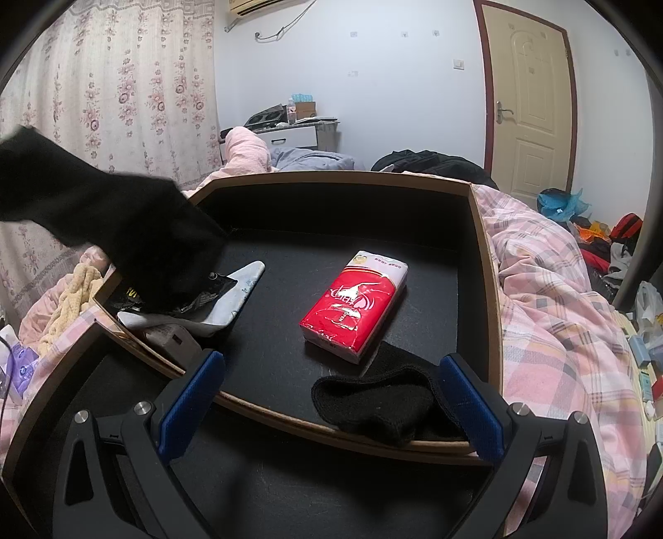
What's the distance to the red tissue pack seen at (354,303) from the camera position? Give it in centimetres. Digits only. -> 19.9
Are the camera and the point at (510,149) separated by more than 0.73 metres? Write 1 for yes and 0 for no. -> 1
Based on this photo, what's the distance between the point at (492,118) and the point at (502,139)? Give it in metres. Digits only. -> 0.188
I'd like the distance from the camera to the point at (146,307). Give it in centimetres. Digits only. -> 17.3
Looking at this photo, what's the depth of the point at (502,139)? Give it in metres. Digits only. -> 1.466
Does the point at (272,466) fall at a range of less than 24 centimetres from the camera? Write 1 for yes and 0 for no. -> 1
